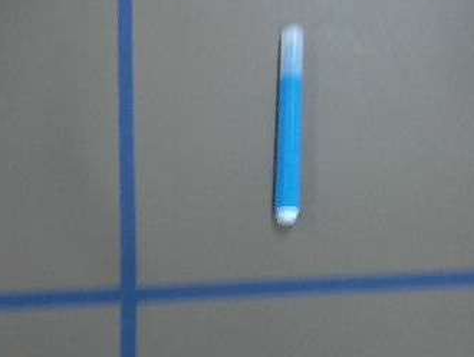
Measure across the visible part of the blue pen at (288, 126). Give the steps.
Actual size ≈ 14.3 cm
Edge pixels: (287, 225), (291, 26)
Size in the image = √((291 - 287)² + (225 - 26)²) = 199 px
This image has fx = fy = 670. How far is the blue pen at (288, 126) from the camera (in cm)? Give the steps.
Depth = focal length × actual size / size in the image = 670 × 14.3 / 199 = 48.1 cm
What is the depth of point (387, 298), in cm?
43.2
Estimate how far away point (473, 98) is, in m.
0.48
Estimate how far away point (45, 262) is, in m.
0.42
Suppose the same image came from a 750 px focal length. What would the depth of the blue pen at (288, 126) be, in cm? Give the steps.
Depth = focal length × actual size / size in the image = 750 × 14.3 / 199 = 53.9 cm
